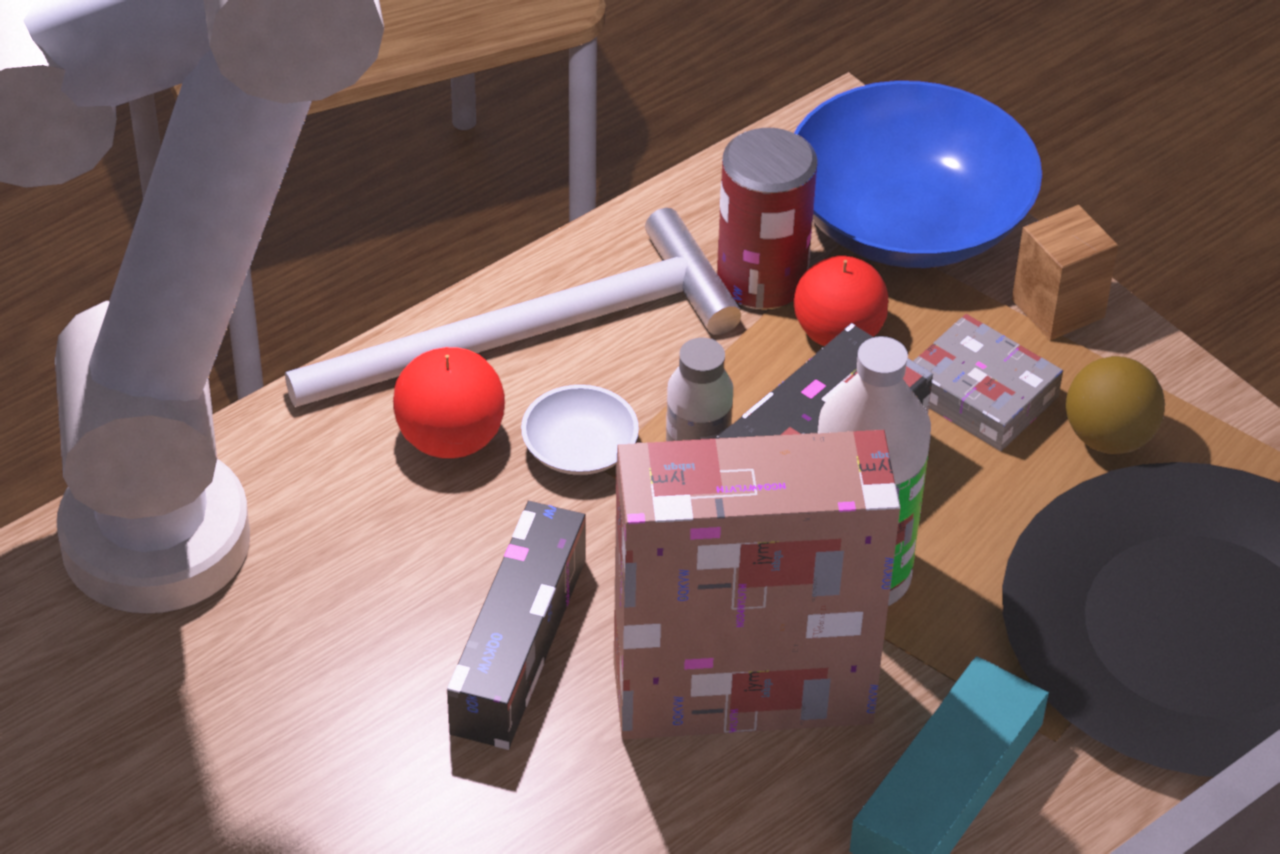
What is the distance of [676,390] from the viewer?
195.5cm

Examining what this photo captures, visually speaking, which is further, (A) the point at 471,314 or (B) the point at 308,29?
(A) the point at 471,314

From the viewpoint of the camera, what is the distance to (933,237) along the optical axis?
2167mm

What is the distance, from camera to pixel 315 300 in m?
3.33

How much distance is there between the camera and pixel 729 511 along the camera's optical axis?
1.72 metres

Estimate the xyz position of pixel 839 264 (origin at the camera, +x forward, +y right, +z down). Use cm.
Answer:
(206.6, 13.9, -11.3)

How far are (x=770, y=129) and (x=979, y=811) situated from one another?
52.0cm

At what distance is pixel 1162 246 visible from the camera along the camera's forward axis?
3.41 m

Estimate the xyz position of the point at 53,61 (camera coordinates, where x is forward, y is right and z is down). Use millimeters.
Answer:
(1698, -336, -210)

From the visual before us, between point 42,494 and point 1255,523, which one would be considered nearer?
point 1255,523

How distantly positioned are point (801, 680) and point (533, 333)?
382 mm

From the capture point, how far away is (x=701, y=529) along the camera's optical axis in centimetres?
171.8

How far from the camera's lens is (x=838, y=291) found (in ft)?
6.73

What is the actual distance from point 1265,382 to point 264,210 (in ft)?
5.85

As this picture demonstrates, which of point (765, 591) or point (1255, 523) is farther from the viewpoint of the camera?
point (1255, 523)

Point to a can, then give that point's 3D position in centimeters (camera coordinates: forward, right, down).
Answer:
(766, 216), at (204.7, 8.7, -14.6)

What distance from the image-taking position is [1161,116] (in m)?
3.56

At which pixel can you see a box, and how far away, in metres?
[988, 381], 2.037 metres

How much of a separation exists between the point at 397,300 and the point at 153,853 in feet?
5.19
